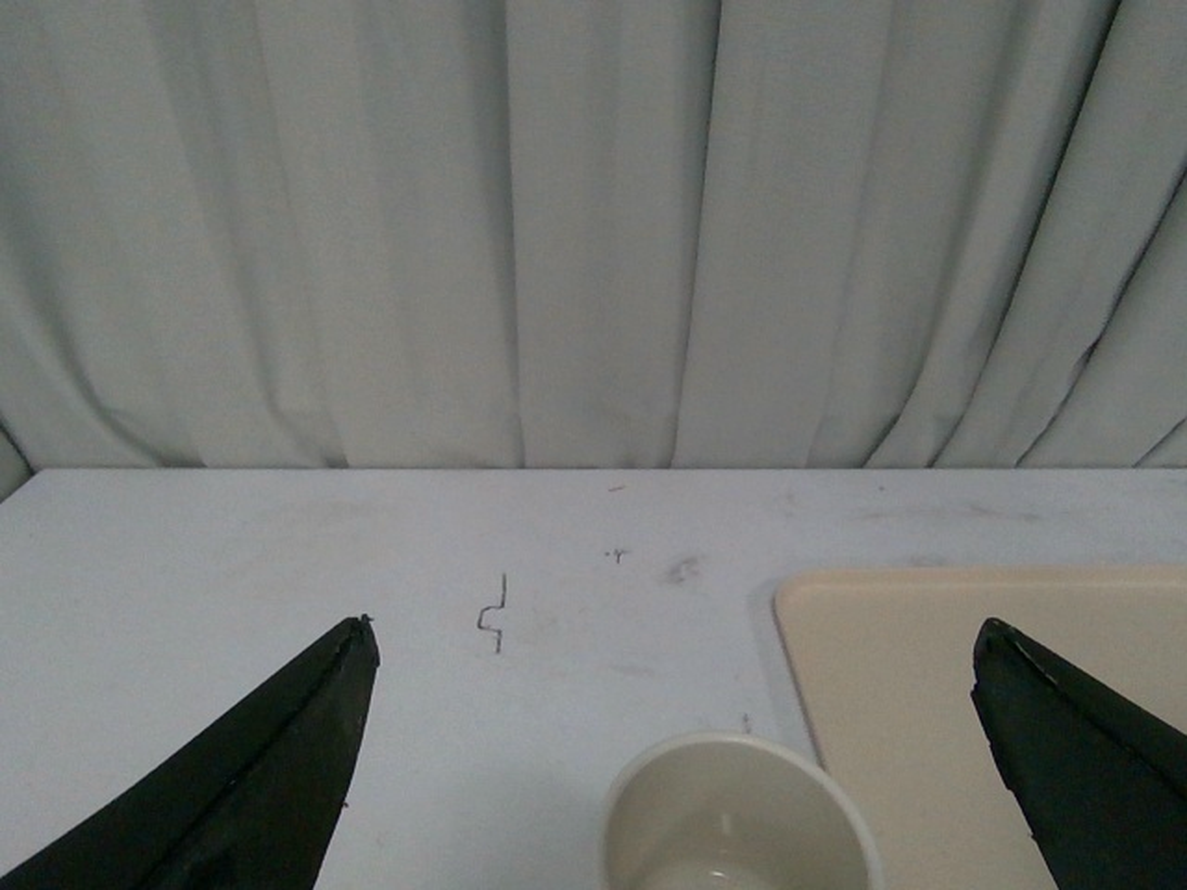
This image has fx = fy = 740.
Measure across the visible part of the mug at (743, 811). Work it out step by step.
Actual span ~ 9.0 cm
Edge pixels: (607, 811), (857, 811)
Span in the image = 857 - 607 = 250 px
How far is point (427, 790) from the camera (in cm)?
36.1
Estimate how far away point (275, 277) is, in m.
0.51
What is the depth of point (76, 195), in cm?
47.3
